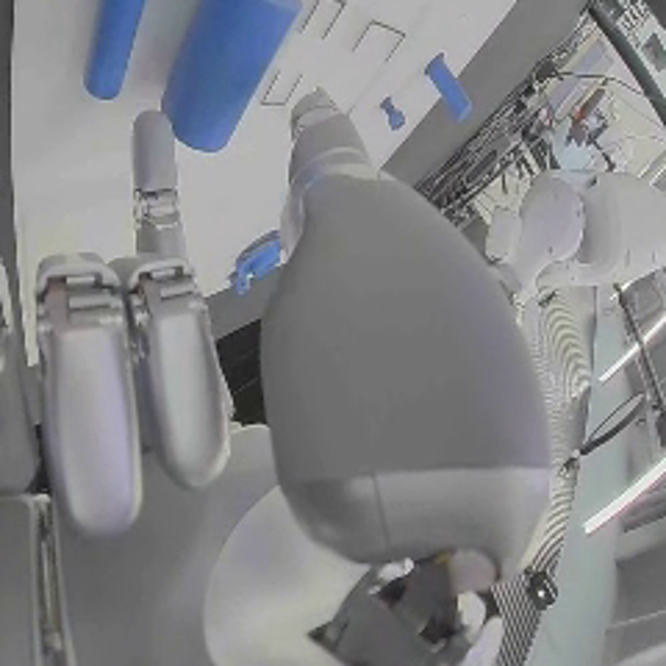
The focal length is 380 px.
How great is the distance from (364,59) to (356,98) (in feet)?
0.13

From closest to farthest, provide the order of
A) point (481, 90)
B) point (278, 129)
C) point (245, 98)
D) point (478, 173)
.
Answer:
point (245, 98)
point (278, 129)
point (481, 90)
point (478, 173)

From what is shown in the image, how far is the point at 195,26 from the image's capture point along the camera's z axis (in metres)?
0.10

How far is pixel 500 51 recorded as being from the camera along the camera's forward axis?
1.240 feet

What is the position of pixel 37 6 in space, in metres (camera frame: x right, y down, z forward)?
(-0.085, -0.073, 0.067)

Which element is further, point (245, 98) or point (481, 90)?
point (481, 90)

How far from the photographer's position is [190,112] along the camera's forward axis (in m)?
0.12

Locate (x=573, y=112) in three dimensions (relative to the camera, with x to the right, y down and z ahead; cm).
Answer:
(71.3, -44.2, 89.6)

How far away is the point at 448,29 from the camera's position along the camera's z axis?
241 millimetres

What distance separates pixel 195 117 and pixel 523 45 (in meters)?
0.50

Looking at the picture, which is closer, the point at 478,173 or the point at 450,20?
the point at 450,20

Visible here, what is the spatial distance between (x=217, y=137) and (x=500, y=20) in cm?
33.7

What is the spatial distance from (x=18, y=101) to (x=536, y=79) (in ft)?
2.63

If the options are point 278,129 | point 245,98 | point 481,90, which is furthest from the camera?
point 481,90

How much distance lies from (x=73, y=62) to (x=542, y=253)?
0.46m

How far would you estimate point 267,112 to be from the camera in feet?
0.62

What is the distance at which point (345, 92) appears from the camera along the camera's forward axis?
0.671ft

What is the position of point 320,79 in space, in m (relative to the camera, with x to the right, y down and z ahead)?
(-0.003, -0.105, 0.176)

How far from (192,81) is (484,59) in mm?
381

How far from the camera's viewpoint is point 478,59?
34.9cm

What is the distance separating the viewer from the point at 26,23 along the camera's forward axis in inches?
2.67

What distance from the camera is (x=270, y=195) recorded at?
0.952ft

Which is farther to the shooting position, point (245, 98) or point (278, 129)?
point (278, 129)
